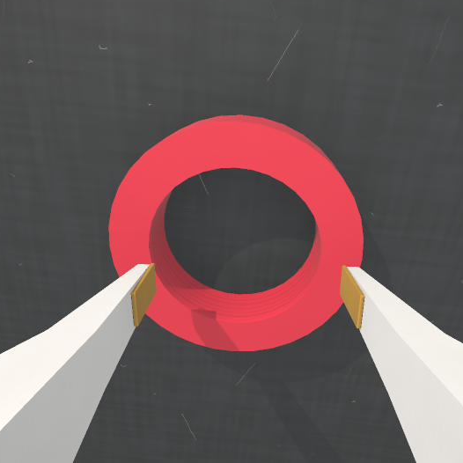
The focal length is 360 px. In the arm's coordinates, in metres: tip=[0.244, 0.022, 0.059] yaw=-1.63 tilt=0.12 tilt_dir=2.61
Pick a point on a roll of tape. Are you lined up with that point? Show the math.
Roll of tape: at (209, 305)
Going straight down, the gripper lands at: (253, 239)
Error right in the picture: about -0.021 m
Error up in the picture: about -0.030 m
Picture right, in the arm's axes = (cos(yaw), sin(yaw)) = (cos(-1.63), sin(-1.63)) = (-0.059, -0.998)
Picture up, in the arm's axes = (-sin(yaw), cos(yaw)) = (0.998, -0.059)
Move = error right * picture right + error up * picture up = -0.021 * (-0.059, -0.998) + (-0.030) * (0.998, -0.059) = (-0.029, 0.023) m
Target = tip + move = (0.244, 0.022) + (-0.029, 0.023) = (0.215, 0.045) m
Distance to move = sqrt((-0.029)^2 + 0.023^2) = 0.037 m
Lined up (within 0.02 m)? 0.037 >= 0.02, so no
